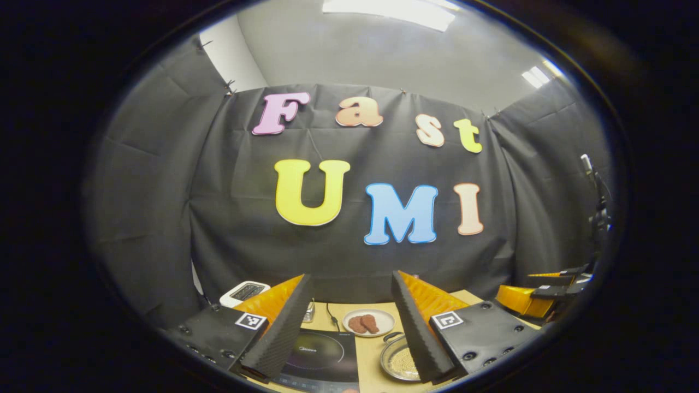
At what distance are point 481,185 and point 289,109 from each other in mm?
1252

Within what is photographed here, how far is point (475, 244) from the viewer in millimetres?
729

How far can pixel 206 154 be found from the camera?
698mm

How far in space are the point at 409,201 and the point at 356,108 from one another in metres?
0.673

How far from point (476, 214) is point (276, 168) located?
41.64 inches

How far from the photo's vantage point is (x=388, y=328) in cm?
48.4

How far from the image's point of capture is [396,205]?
76.1 cm

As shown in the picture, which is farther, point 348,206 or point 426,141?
point 426,141

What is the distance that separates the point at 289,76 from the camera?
1.217m

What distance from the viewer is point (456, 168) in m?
0.829

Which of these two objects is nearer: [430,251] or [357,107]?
[430,251]

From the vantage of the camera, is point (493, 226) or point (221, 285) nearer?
point (221, 285)

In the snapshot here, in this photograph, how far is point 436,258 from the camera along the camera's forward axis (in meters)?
0.726

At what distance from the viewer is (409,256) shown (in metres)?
0.727

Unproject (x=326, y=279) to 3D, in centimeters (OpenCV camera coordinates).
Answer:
(-10.3, 41.6, 70.7)

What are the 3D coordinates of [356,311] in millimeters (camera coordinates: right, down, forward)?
(31, 547, 594)

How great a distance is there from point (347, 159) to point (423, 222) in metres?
0.490
